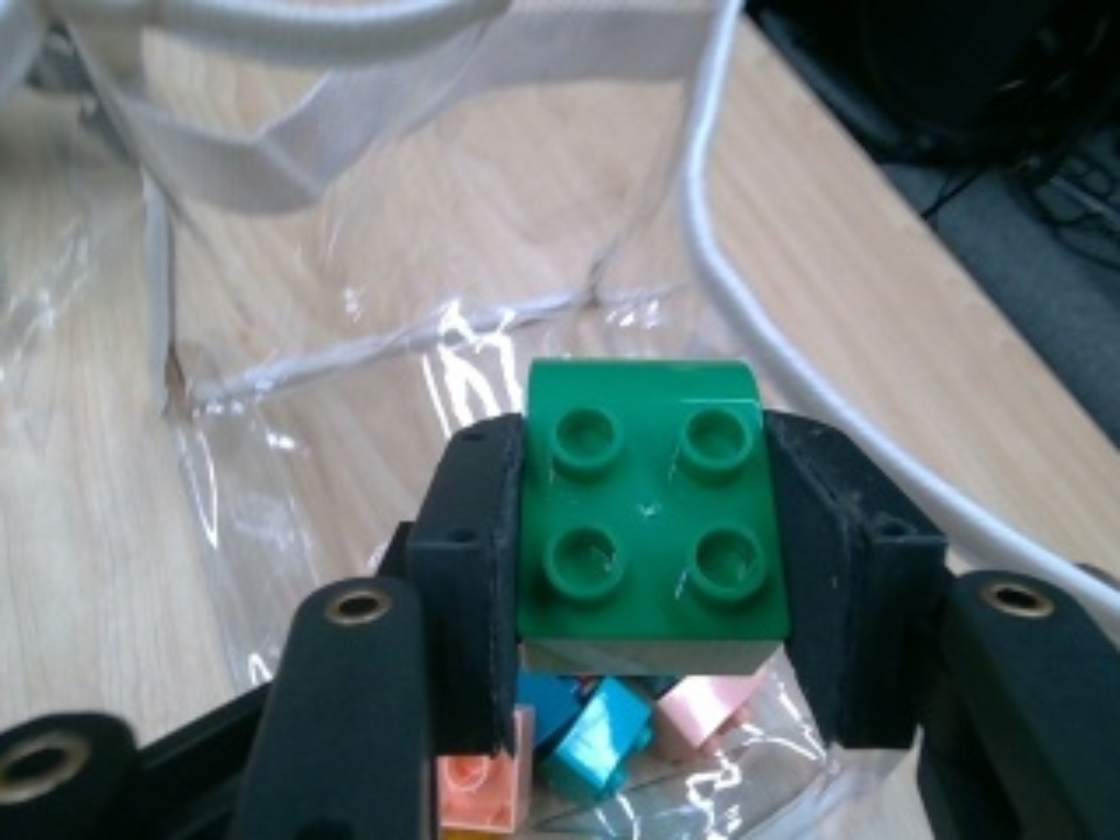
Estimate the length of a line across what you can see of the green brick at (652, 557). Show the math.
Real size ≈ 3.9 cm
Endpoints: (652, 362), (652, 673)
Size in pixels = 673 - 362 = 311 px
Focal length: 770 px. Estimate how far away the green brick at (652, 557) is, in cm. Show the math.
Depth = focal length × real size / size in pixels = 770 × 3.9 / 311 = 9.7 cm
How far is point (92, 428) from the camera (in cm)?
29.4
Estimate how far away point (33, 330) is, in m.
0.311
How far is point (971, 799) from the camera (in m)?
0.065
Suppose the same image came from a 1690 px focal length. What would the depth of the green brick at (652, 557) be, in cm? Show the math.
Depth = focal length × real size / size in pixels = 1690 × 3.9 / 311 = 21.2 cm
